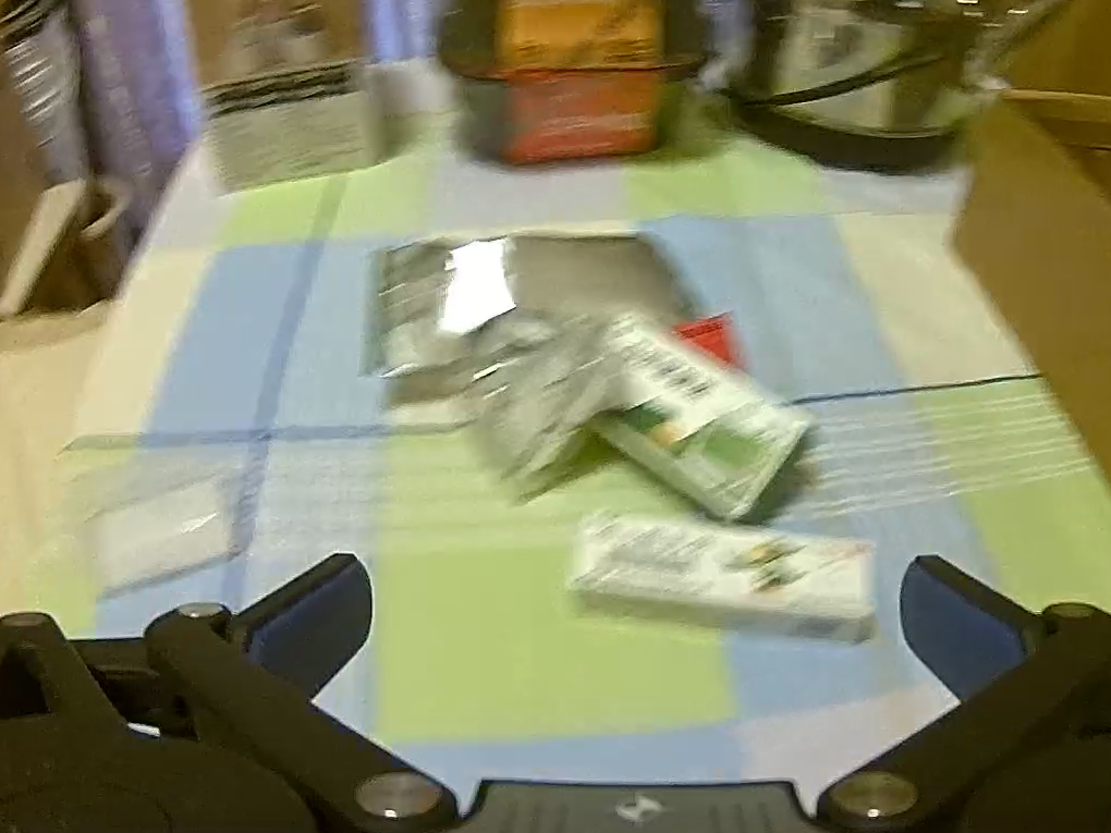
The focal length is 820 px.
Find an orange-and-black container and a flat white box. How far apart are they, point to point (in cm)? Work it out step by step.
Orange-and-black container: pixel (577, 29), depth ≈ 50.2 cm
Flat white box: pixel (724, 576), depth ≈ 32.8 cm
Offset in the image plane ≈ 31.7 cm
Depth offset = 50.2 − 32.8 = 17.4 cm
Total distance = √(offset in the image plane² + depth offset²) = √(31.7² + 17.4²) = 36.2 cm
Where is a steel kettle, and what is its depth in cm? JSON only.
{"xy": [871, 29], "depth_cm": 54.3}
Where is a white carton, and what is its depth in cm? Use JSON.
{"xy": [278, 40], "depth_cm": 48.2}
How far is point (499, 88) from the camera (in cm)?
52.2
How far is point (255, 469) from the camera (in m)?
0.38
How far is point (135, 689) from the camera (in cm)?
7.9
